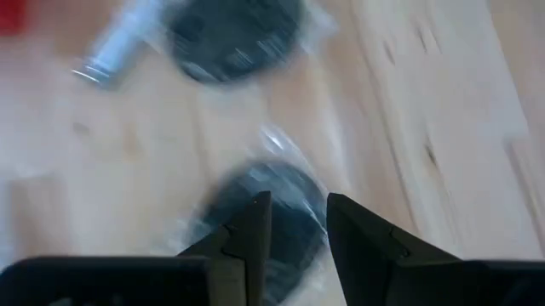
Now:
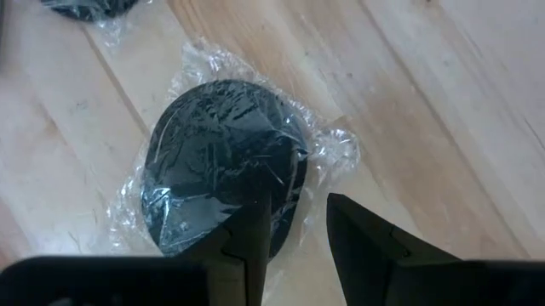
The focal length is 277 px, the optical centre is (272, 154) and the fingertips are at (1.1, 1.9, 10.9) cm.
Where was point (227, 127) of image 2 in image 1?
[276, 196]
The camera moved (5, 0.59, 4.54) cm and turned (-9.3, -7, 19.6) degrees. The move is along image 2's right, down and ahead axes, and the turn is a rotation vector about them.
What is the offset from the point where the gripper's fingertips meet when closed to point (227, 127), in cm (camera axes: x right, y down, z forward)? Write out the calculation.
In image 1: (276, 196)
Lens distortion: small
With the camera's turn undone = (276, 196) rotated by (9.3, 7, -19.6) degrees = (316, 142)
Shift in x = 316 - 227 = 89 px
Pixels from centre = 316 - 272 = 44 px
Depth = (focal length · move right - pixels from centre · move ahead) / shift = (277 · 5 - 44 · 4.54) / 89 = (1385 - 199.76) / 89 = 1185.24 / 89 = 13.3 cm
Right of the camera = (x - centre x) · depth / focal length = (227 - 272) · 13.3 / 277 = -2.2 cm
Down from the camera = (y - centre y) · depth / focal length = (127 - 154) · 13.3 / 277 = -1.3 cm
Offset = (right, down, depth) - fingertips = (-2.2, -1.3, 13.3) - (1.1, 1.9, 10.9) = (-3.3, -3.2, 2.4) cm
Is that point where the fingertips would close? no
